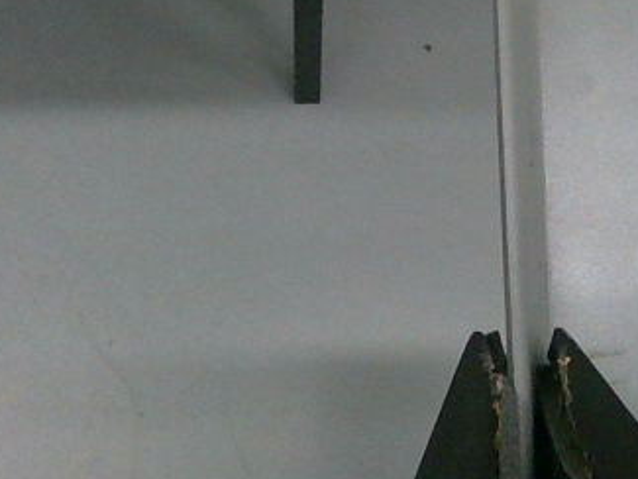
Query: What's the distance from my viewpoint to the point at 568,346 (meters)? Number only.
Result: 0.09
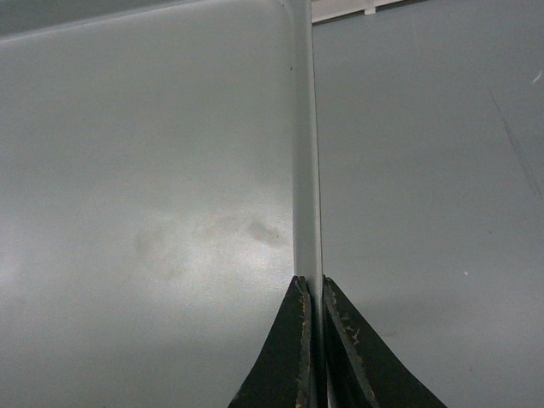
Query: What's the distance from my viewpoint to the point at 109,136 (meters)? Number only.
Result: 0.14
